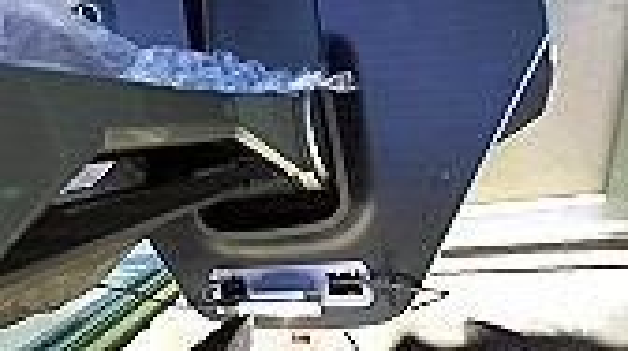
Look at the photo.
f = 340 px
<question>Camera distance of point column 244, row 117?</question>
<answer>Roughly 26.6cm.</answer>
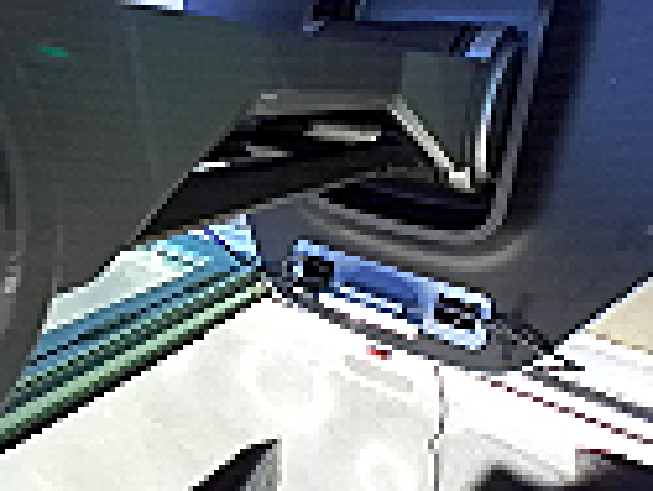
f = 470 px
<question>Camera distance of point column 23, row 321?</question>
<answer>Roughly 11.3cm.</answer>
